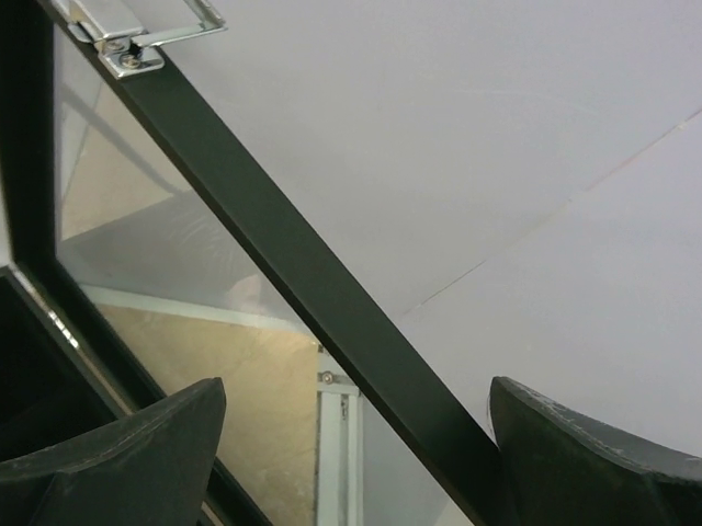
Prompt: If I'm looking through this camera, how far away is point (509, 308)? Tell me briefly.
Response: Roughly 0.351m.

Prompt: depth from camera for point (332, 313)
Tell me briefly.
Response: That's 0.130m.

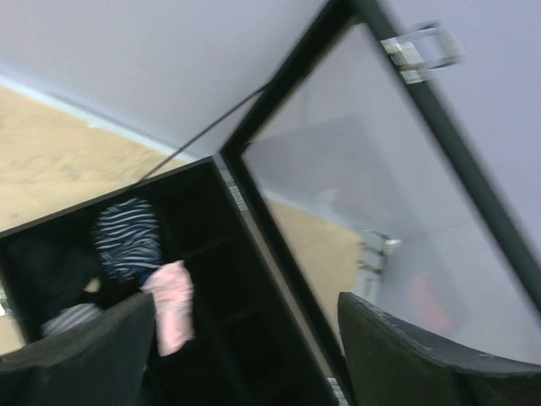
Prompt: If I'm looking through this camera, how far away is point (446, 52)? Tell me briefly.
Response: Roughly 0.222m.

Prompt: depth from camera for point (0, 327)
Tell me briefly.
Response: That's 0.357m.

